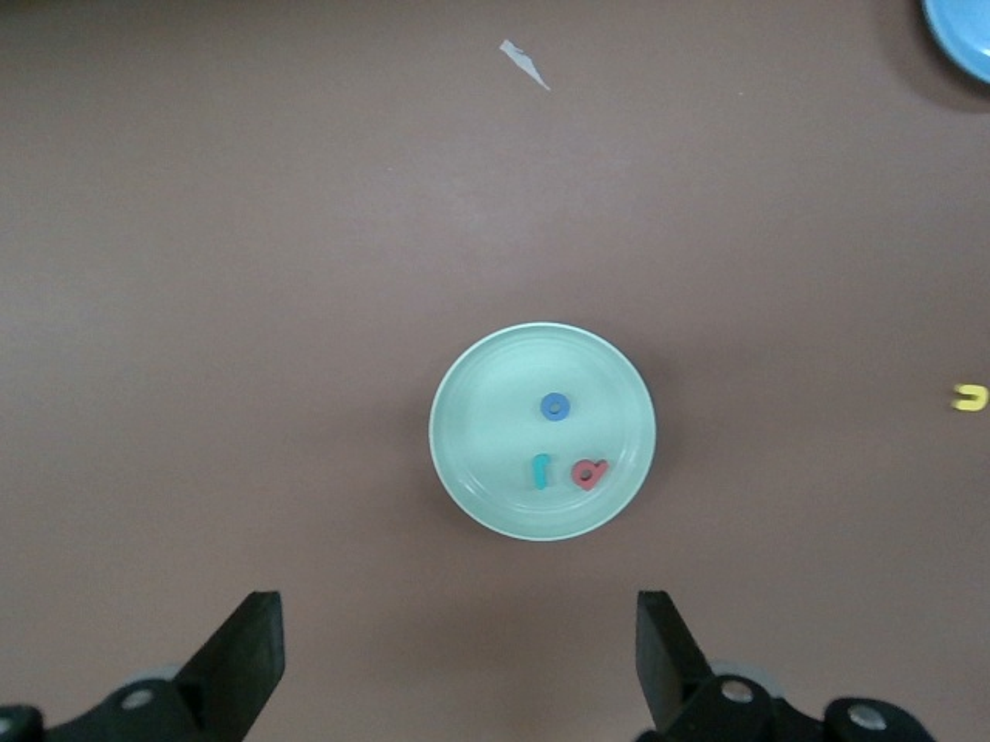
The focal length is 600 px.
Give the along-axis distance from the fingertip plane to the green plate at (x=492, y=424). 38.1 cm
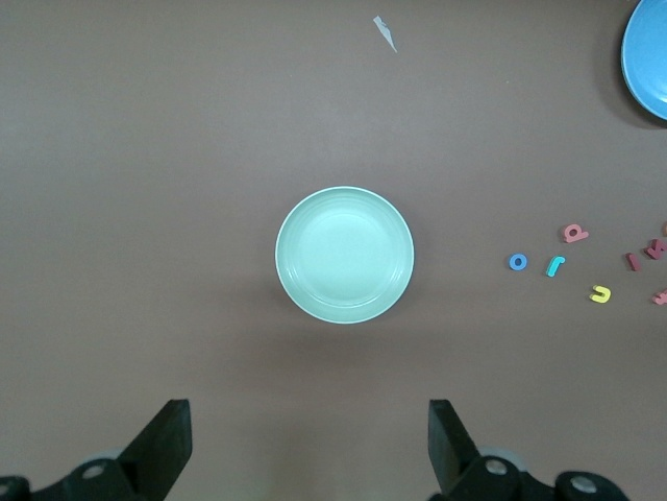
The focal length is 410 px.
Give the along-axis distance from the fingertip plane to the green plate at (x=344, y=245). 43.4 cm
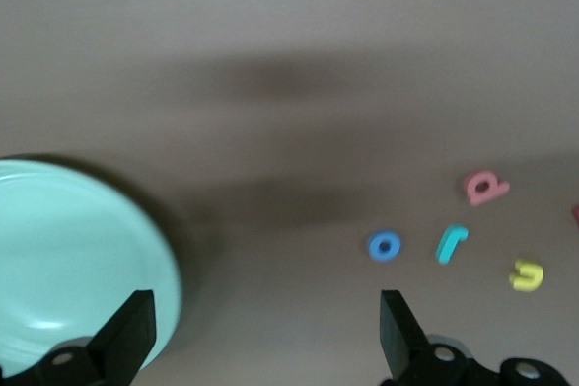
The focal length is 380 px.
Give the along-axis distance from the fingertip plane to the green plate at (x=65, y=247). 11.6 cm
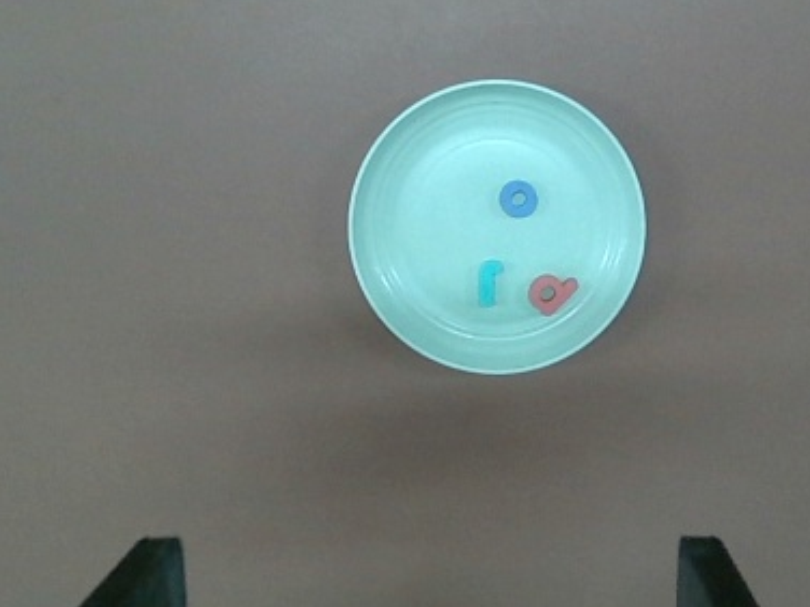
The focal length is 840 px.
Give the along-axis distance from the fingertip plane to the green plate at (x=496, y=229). 41.5 cm
